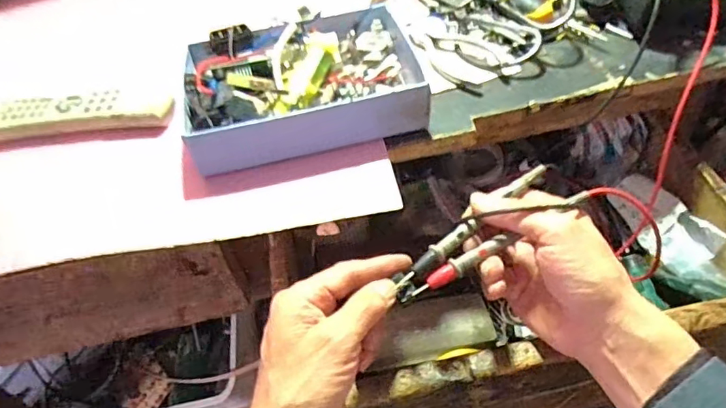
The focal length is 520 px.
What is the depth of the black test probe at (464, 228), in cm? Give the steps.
Edges: (399, 287), (543, 165)
True size ≈ 13.3 cm
Size in pixels = √((543 − 399)² + (287 − 165)²) = 189 px
Distance from the camera = focal length × true size / size in pixels = 520 × 13.3 / 189 = 36.6 cm
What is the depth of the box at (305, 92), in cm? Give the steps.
Edges: (182, 138), (428, 84)
True size ≈ 20.4 cm
Size in pixels = √((428 − 182)² + (138 − 84)²) = 252 px
Distance from the camera = focal length × true size / size in pixels = 520 × 20.4 / 252 = 42.1 cm
